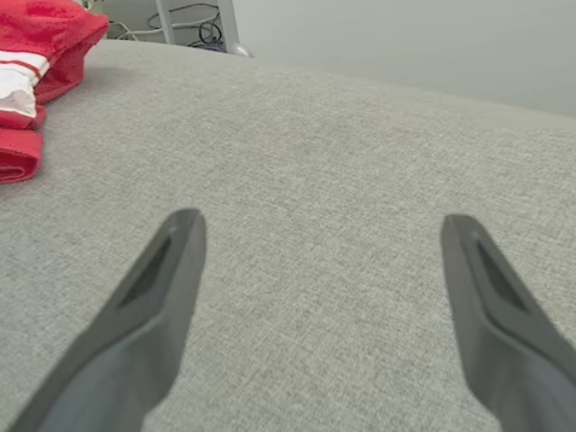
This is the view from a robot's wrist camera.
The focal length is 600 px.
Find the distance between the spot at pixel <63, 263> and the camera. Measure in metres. 0.254
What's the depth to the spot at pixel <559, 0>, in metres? 0.500
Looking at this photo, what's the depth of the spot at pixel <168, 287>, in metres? 0.089
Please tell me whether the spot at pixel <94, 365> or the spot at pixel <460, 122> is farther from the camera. spot at pixel <460, 122>
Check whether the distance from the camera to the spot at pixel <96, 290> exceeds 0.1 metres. Yep.
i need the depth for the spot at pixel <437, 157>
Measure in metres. 0.287
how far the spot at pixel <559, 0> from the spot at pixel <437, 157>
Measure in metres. 0.313
